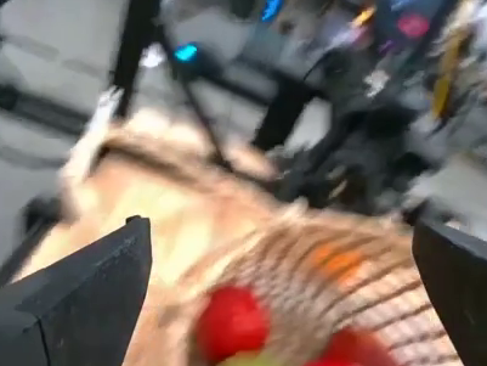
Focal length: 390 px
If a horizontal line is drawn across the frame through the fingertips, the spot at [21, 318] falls below it.
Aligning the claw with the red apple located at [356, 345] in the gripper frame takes 99 millimeters right and 271 millimeters down.
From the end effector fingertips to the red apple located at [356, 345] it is 368 millimeters.
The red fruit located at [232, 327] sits 298 millimeters from the gripper's fingertips.
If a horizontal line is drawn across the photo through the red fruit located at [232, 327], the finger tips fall above it.
